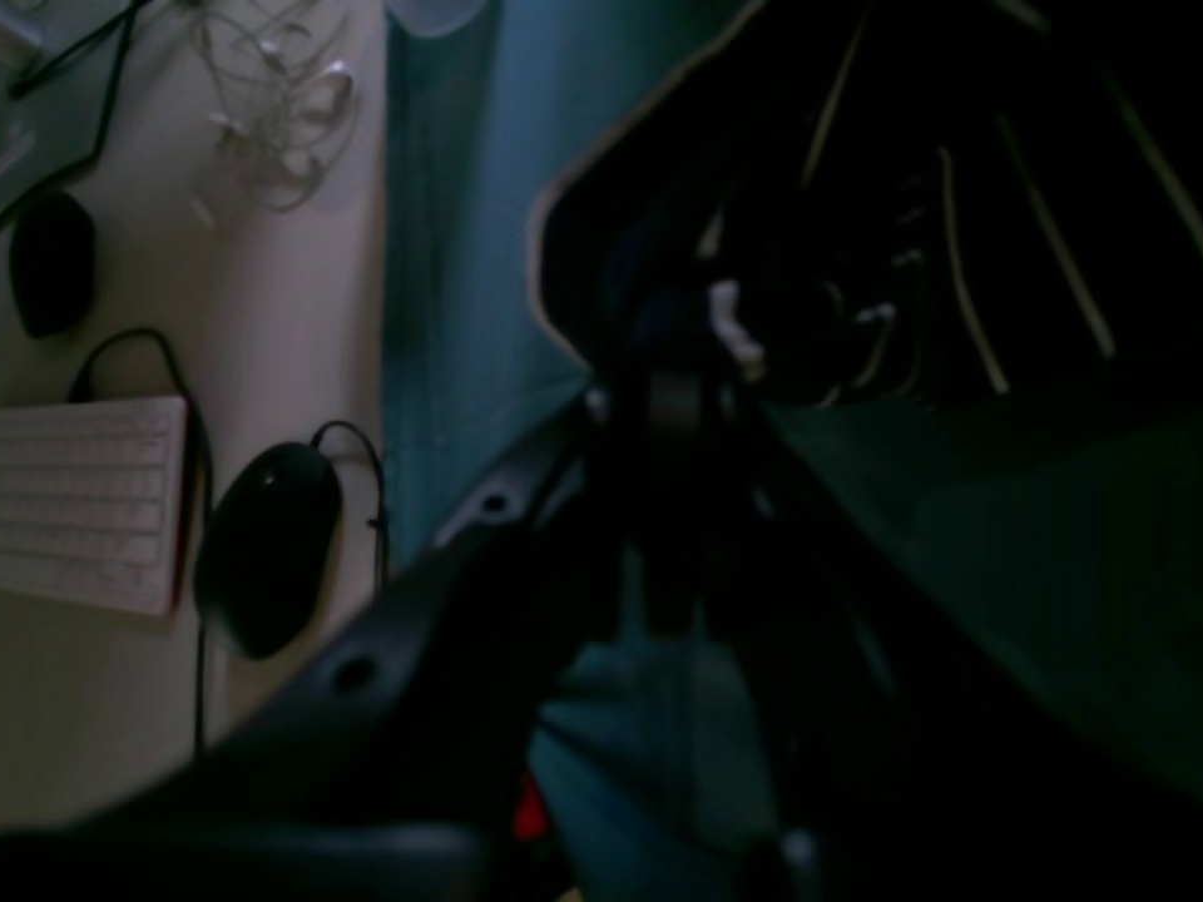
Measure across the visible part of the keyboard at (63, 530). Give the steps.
Physical span ~ 12.5 cm
Endpoints: (59, 599), (71, 405)
Span in the image = sqrt((71 - 59)**2 + (599 - 405)**2) = 194 px
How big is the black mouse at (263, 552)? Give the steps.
Physical span ~ 10.4 cm
Endpoints: (239, 652), (290, 444)
Span in the image = sqrt((290 - 239)**2 + (652 - 444)**2) = 214 px
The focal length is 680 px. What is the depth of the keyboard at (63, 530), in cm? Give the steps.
Depth = focal length * physical span / span in the image = 680 * 12.5 / 194 = 43.8 cm
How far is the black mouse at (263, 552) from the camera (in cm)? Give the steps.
Depth = focal length * physical span / span in the image = 680 * 10.4 / 214 = 33.0 cm
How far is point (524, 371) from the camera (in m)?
0.30
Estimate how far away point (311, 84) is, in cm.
41.5
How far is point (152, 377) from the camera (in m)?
0.44
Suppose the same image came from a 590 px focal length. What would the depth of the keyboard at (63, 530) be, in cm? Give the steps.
Depth = focal length * physical span / span in the image = 590 * 12.5 / 194 = 38.0 cm
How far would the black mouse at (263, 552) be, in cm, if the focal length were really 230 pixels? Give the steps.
Depth = focal length * physical span / span in the image = 230 * 10.4 / 214 = 11.2 cm
